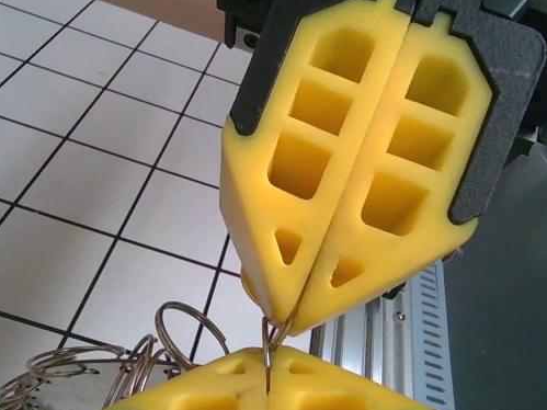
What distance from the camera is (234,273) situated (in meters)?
0.414

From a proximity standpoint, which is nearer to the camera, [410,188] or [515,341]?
[410,188]

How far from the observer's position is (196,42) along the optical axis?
65.1 centimetres

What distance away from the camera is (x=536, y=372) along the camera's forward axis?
44.0 cm

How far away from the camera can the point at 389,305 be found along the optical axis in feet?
1.451

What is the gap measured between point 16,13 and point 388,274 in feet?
2.211

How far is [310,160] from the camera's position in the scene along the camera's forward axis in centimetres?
8.4

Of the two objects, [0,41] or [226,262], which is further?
[0,41]

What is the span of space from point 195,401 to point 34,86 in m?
0.531

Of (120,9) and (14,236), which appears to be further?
(120,9)

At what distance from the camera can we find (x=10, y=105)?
468 mm

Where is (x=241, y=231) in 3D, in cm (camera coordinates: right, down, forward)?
(-0.6, 0.5, 8.6)

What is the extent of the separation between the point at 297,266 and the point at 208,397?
0.088ft

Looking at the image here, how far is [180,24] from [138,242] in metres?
0.462

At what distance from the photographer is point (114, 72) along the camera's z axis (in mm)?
551

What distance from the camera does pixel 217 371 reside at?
0.077 meters

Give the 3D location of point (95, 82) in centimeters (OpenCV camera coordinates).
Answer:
(-22.1, -15.2, 53.1)
